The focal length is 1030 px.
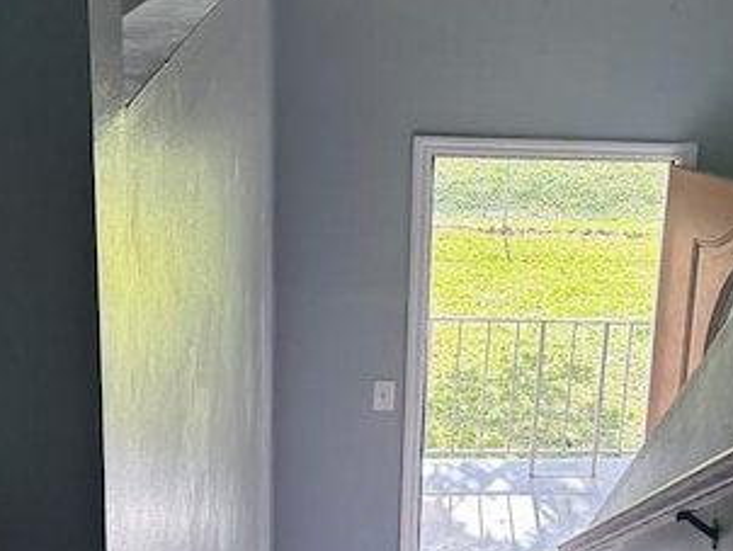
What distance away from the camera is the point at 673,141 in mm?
3729

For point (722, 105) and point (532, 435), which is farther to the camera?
point (532, 435)

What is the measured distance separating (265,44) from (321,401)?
149 cm

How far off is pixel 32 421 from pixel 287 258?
9.89ft

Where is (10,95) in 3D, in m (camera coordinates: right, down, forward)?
(-0.27, -0.14, 0.83)

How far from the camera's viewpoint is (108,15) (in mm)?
898

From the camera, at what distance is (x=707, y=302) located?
3624mm

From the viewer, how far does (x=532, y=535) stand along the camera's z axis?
16.9 feet

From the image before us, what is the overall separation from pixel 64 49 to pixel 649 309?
4.12 meters

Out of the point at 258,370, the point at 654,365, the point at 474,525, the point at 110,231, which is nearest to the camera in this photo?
the point at 110,231

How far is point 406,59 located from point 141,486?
2705 mm

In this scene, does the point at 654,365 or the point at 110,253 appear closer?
the point at 110,253

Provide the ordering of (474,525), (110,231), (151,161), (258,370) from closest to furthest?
(110,231) < (151,161) < (258,370) < (474,525)

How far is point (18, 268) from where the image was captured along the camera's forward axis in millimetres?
875

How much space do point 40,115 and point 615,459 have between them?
5091 millimetres

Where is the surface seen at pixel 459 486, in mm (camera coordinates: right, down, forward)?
(501, 1107, 5475)

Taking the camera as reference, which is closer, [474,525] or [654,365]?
[654,365]

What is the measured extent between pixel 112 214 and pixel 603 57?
3.01m

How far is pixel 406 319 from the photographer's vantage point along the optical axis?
157 inches

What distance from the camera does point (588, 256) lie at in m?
4.88

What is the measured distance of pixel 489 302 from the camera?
5.29 metres

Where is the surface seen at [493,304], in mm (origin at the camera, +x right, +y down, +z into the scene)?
(661, 150, 5295)

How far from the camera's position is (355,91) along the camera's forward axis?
3.73 meters
